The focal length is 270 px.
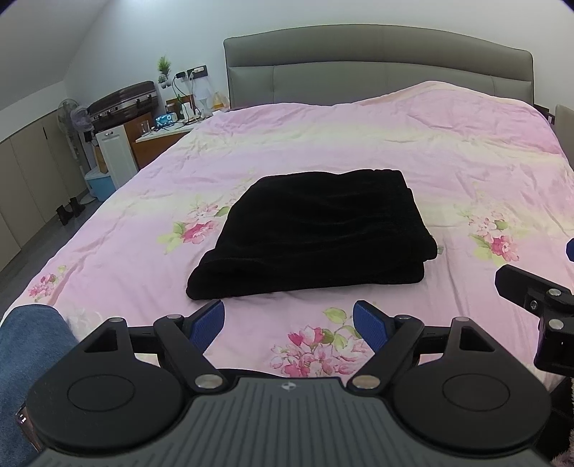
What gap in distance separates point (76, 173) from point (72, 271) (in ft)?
8.02

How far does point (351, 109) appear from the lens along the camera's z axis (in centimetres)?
101.2

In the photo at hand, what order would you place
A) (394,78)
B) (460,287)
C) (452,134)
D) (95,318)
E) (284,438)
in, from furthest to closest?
(394,78) > (452,134) > (95,318) > (460,287) > (284,438)

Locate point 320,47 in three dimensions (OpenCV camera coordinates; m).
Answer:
(0.158, -1.042, 1.186)

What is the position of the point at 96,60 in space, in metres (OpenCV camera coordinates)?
(-1.787, -1.612, 1.511)

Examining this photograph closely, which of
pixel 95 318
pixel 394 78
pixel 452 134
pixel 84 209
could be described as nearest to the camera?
pixel 95 318

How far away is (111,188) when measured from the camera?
189.1 centimetres

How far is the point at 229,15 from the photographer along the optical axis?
4.082ft

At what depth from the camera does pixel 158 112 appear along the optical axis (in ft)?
5.65

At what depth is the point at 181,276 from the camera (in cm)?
31.0

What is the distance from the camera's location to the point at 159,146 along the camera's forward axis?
4.829ft

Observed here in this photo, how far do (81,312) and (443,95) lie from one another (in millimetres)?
1403

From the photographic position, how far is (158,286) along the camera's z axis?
0.986ft

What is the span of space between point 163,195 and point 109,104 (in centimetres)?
158.3

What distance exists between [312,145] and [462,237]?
1.916ft

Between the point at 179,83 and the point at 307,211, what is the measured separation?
1.89 meters

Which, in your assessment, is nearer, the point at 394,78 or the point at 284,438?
the point at 284,438

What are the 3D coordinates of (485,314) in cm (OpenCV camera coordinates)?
(17.7, 7.1, 18.6)

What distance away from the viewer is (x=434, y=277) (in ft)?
0.75

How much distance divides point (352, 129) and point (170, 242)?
730 mm

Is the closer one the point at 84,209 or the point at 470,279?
the point at 470,279

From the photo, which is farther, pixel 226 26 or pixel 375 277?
pixel 226 26

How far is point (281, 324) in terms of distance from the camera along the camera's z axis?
22.3cm
